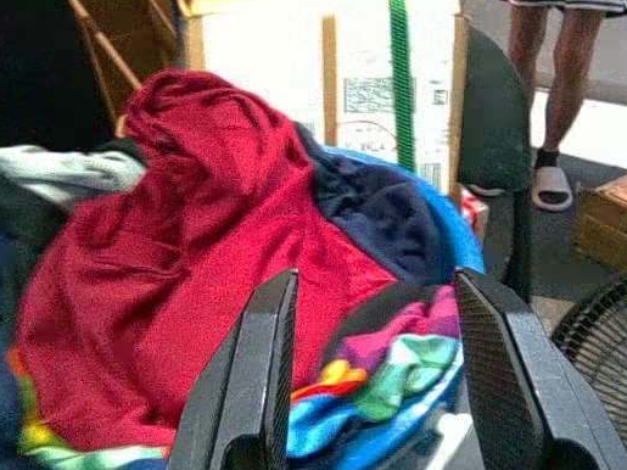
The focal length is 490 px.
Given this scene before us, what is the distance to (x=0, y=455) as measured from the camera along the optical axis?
198mm

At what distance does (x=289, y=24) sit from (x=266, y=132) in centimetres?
13.6

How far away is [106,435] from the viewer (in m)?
0.200

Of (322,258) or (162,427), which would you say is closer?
(162,427)

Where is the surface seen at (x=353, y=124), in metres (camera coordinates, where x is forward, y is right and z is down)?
(0.412, 0.034, -0.093)

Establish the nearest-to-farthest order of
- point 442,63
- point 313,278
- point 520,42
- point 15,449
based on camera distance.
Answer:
point 15,449 < point 313,278 < point 442,63 < point 520,42

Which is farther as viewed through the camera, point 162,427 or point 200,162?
point 200,162

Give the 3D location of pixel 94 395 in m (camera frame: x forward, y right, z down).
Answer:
(0.212, -0.092, 0.067)

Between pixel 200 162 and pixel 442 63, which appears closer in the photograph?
pixel 200 162

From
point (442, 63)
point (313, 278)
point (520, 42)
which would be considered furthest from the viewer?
point (520, 42)

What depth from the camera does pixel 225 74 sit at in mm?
418

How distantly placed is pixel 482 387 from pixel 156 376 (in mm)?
159

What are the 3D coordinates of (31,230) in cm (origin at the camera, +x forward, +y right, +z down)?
(26.1, -14.8, -0.2)

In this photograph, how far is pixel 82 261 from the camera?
0.783ft

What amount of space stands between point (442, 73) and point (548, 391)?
0.364 meters

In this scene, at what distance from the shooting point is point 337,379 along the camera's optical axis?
0.681 feet

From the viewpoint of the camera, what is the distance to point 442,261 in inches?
12.25

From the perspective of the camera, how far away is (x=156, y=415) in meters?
0.212

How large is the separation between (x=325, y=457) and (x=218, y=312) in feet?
0.261

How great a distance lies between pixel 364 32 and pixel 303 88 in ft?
0.220

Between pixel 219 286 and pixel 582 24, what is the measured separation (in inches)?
44.70

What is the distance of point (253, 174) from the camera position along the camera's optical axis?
297 millimetres

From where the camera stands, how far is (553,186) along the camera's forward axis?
123.6 centimetres
